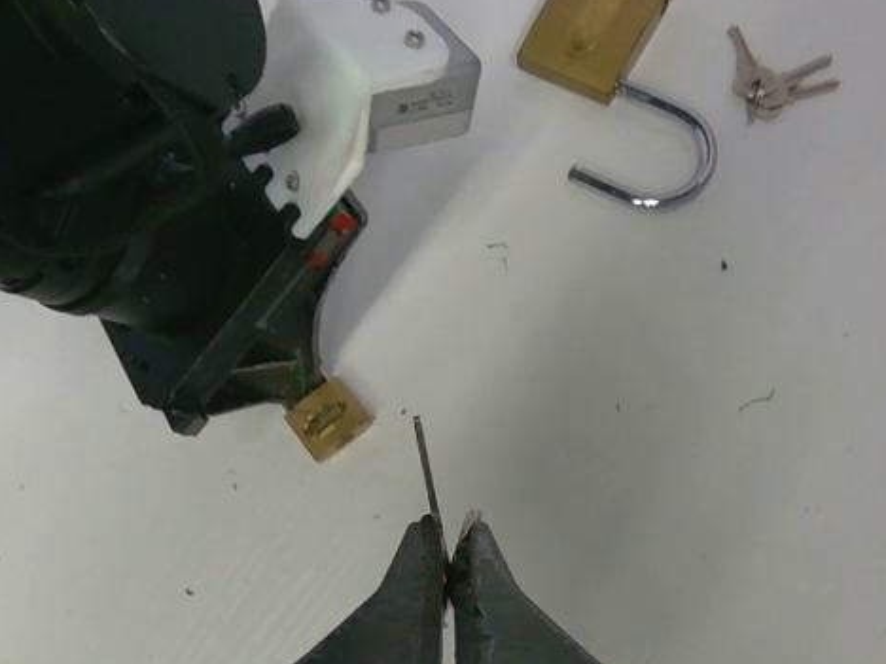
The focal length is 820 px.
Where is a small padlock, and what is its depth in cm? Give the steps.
Position in the image: (328, 420)
Edge pixels: (299, 439), (356, 395)
Size in the image = √((356 − 299)² + (439 − 395)²) = 72 px
Actual size ≈ 3.1 cm
Depth = focal length × actual size ÷ size in the image = 820 × 3.1 ÷ 72 = 35.3 cm
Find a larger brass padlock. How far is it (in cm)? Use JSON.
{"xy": [589, 36], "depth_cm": 38.9}
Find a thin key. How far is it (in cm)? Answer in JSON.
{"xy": [425, 462], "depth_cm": 36.2}
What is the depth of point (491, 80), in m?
0.405
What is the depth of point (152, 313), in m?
0.253
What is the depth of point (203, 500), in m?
0.369
